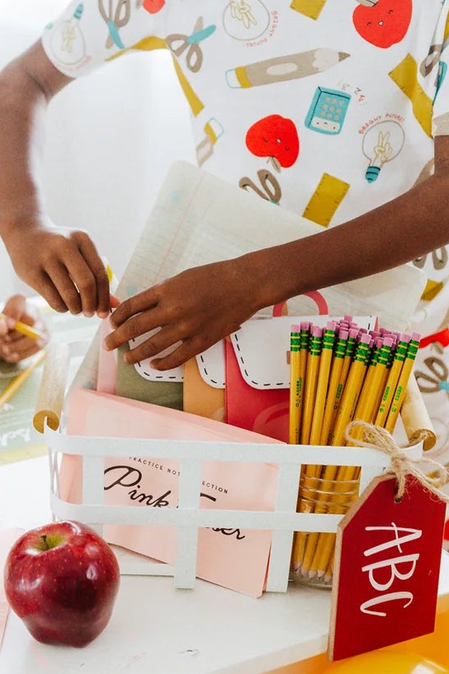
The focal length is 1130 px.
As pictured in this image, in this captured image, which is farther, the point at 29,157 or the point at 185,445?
the point at 29,157

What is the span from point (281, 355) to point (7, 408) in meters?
0.40

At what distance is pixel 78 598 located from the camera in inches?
30.6

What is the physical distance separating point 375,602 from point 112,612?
0.19m

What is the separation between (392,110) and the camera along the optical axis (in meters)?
1.01

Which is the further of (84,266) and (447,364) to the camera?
(447,364)

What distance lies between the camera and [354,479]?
2.72ft

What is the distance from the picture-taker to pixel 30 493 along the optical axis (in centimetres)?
102

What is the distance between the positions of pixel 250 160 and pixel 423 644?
0.46 m

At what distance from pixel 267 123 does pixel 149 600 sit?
0.45 m

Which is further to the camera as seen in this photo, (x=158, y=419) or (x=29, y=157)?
(x=29, y=157)

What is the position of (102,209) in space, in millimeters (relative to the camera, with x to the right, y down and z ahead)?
(-230, -242, 2120)

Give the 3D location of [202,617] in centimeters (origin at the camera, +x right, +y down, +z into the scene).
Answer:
(-2, 21, 85)

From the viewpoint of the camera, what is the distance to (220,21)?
3.39 feet

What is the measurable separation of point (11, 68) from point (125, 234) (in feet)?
3.23

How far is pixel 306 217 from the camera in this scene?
1068mm

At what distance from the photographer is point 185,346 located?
2.86 ft

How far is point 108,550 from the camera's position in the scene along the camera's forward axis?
0.81 metres

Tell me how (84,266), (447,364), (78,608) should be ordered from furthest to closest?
(447,364) → (84,266) → (78,608)

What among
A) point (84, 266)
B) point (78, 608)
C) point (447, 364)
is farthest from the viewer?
point (447, 364)

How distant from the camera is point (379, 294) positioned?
956mm

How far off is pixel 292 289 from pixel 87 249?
181mm

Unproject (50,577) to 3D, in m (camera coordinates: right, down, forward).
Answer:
(-0.12, 0.16, 0.77)
